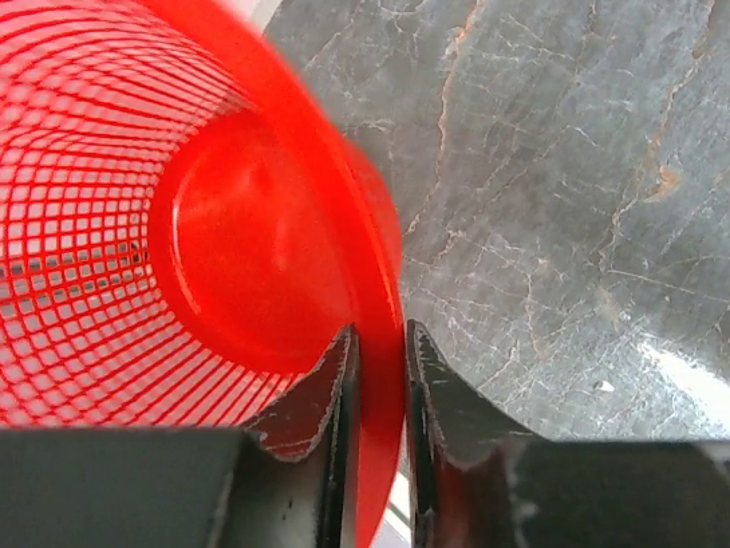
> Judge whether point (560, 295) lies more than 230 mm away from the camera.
Yes.
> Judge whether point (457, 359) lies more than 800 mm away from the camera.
No.
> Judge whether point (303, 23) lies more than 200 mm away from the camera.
Yes.
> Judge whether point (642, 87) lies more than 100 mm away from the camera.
Yes.
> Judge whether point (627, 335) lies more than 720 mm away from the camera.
No.
